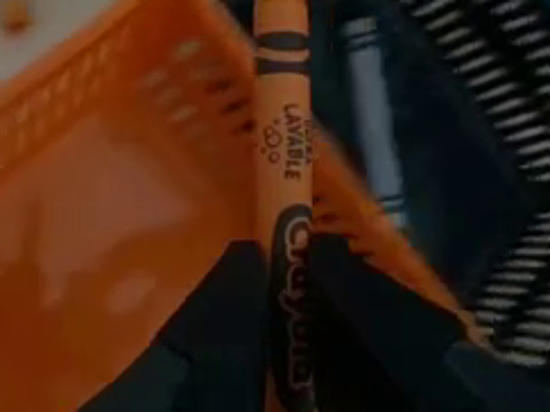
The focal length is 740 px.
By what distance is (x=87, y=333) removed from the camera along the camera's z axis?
0.734 ft

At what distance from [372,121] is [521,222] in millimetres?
80

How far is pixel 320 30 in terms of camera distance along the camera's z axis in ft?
0.892

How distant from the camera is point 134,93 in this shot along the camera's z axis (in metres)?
0.232

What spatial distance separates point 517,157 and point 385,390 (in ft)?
0.819

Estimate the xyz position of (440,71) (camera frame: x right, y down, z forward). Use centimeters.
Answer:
(6.5, -5.4, 29.2)

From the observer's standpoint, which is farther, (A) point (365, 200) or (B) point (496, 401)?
(A) point (365, 200)

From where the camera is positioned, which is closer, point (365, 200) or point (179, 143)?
point (365, 200)

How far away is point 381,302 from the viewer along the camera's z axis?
8.3cm

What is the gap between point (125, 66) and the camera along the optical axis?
21.3cm

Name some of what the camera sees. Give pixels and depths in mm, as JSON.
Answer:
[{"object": "orange crayon", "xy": [281, 161], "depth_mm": 99}, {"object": "stick", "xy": [281, 256], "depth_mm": 99}]

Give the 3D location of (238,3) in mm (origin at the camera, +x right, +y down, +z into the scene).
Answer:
(-10, -57, 204)

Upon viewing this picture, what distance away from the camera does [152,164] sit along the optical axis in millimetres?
237

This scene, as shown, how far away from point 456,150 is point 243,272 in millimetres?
222

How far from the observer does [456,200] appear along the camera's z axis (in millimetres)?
294

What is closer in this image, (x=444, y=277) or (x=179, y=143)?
(x=179, y=143)

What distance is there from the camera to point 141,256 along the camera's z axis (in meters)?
0.233

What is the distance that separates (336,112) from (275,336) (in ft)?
0.607
